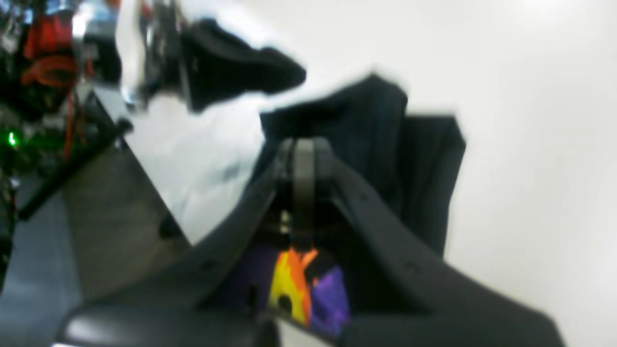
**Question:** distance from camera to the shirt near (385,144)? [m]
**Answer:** 0.256m

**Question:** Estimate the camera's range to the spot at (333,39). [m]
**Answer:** 0.340m

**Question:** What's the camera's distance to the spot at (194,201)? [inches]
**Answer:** 13.8in

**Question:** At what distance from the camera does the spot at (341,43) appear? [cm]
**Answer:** 33.2cm

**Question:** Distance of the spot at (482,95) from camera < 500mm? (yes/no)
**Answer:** yes

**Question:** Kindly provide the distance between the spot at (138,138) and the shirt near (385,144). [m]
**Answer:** 0.418m

